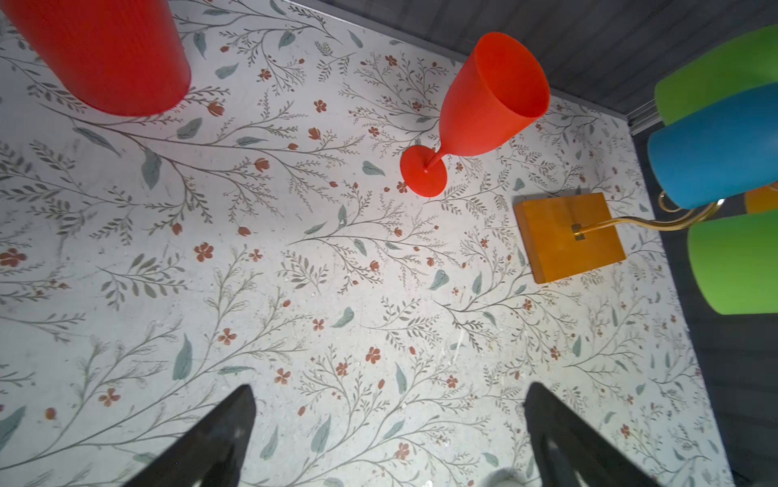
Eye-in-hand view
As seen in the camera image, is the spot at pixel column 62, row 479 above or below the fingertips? below
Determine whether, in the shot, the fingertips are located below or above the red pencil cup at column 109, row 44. below
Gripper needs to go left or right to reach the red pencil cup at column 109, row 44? left
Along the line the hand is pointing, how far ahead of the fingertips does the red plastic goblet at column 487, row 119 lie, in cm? 19.7 centimetres
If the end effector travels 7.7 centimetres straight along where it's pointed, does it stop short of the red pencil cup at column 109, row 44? yes
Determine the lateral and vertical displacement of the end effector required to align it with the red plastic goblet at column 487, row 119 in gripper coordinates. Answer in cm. 8.9 centimetres right / 7.2 centimetres up
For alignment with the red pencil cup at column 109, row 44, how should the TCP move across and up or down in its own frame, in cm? 20.9 centimetres left / 12.1 centimetres up
